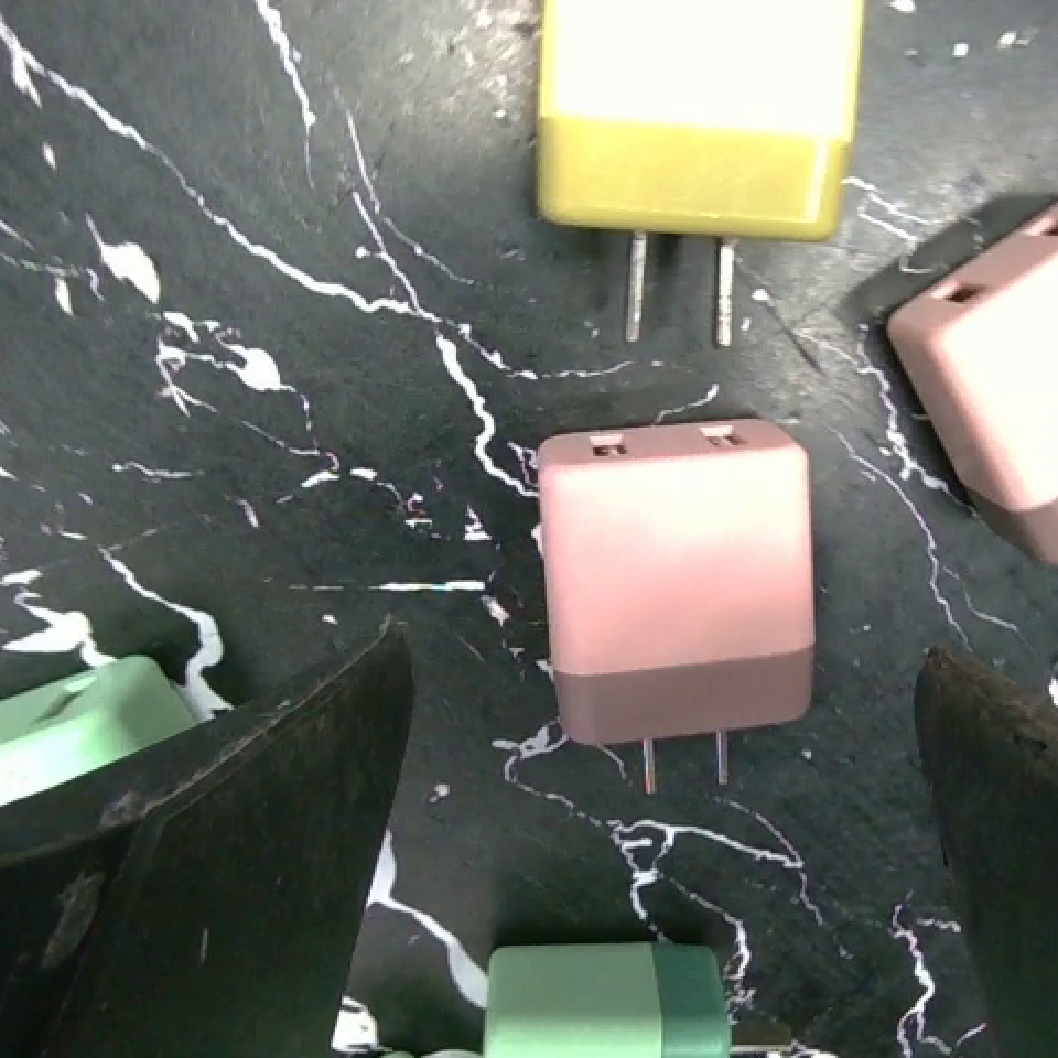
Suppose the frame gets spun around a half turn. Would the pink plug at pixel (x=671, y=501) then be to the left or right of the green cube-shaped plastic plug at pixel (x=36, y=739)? left
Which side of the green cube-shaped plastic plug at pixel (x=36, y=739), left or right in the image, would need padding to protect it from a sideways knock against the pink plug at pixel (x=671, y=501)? right
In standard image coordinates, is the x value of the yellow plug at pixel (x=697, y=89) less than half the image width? no
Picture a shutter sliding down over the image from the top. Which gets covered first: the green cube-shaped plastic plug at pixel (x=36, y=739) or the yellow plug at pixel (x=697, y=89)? the yellow plug
